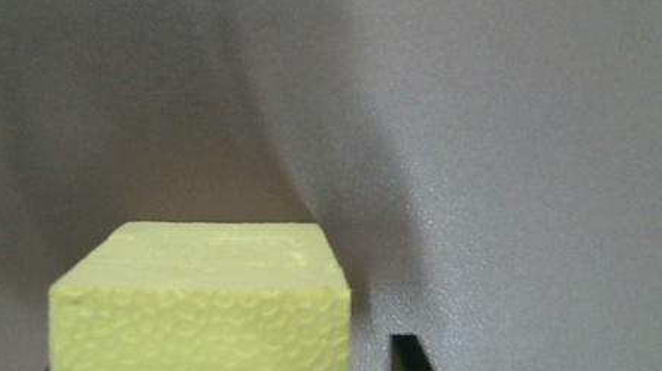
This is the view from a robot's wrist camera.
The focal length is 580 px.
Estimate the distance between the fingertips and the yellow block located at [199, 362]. 63 mm
